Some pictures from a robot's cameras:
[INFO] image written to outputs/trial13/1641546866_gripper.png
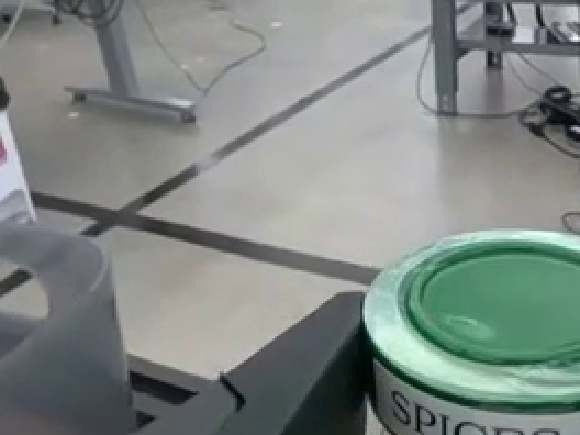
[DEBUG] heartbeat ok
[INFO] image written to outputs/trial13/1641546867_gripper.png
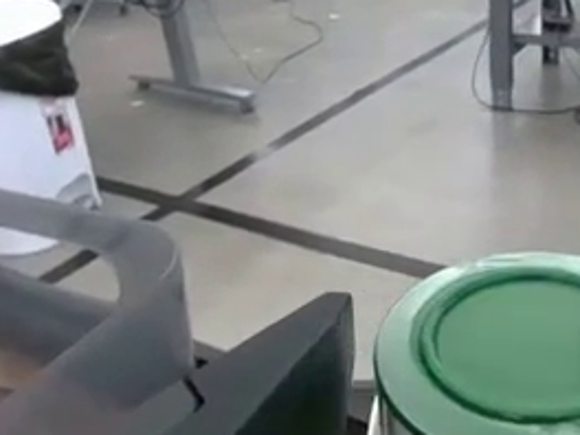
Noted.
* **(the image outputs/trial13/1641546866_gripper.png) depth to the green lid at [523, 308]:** 0.09 m
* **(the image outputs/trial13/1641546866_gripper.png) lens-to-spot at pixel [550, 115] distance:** 2.40 m
